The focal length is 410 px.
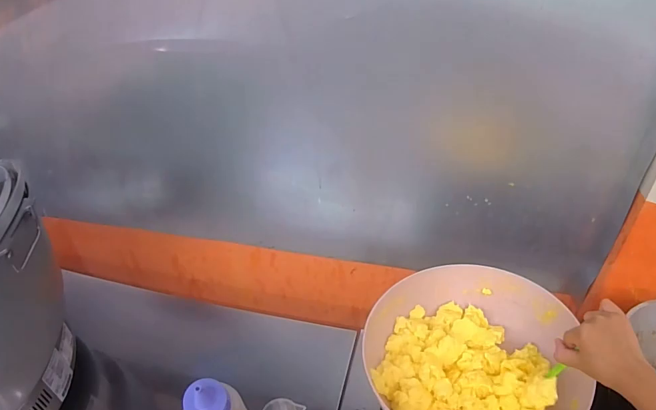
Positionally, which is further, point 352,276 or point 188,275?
point 188,275

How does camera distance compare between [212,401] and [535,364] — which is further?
[535,364]

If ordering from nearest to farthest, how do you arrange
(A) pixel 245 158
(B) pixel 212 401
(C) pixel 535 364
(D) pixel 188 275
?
(B) pixel 212 401 → (C) pixel 535 364 → (A) pixel 245 158 → (D) pixel 188 275

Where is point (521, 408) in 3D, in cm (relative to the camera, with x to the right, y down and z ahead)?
(22.5, 24.3, 40.9)

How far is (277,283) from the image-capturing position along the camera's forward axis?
97.8 centimetres

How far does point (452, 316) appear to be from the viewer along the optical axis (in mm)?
567

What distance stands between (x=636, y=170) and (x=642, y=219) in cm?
9.2

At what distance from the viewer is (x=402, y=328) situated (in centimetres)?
55.4

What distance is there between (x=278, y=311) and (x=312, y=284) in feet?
0.529

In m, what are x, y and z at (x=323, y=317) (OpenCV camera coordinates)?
(-0.015, 0.275, 1.004)

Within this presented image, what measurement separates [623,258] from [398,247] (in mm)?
448

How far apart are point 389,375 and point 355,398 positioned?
20.4 centimetres

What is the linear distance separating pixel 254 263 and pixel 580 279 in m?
0.727

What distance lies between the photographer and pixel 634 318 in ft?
1.661

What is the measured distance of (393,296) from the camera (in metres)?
0.557

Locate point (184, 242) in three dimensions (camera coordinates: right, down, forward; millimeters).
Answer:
(-364, 77, 991)

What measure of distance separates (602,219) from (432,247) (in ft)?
1.123

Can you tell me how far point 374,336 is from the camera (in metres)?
0.517

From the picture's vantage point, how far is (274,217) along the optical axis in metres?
0.860

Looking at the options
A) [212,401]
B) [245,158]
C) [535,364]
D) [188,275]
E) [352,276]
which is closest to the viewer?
[212,401]

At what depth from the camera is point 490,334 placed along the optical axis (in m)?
0.542

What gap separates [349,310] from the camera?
958mm
